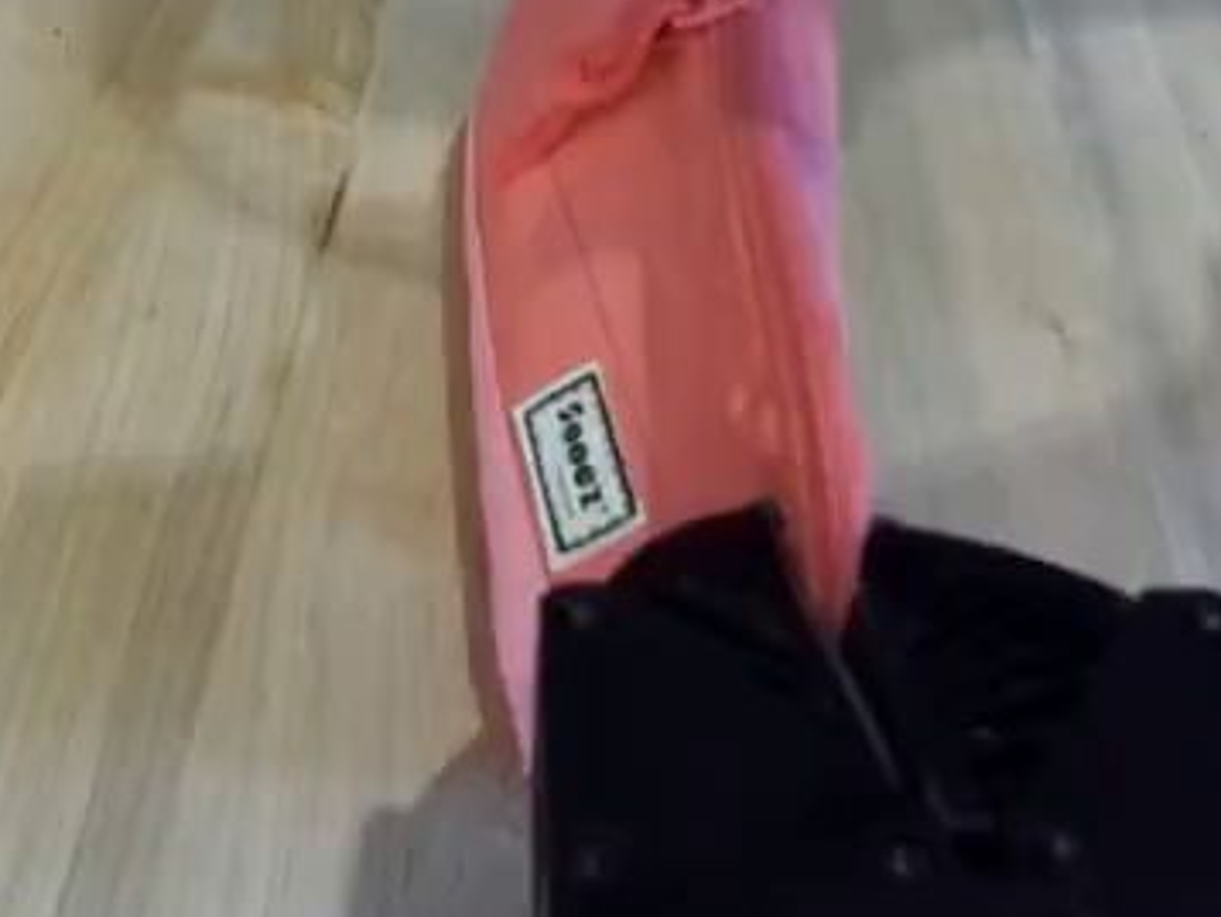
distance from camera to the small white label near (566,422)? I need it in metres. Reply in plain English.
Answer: From where the picture was taken, the small white label near (566,422) is about 0.236 metres away.
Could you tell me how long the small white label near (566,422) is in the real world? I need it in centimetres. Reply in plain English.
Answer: A ruler laid along the small white label near (566,422) would read about 3.3 centimetres.
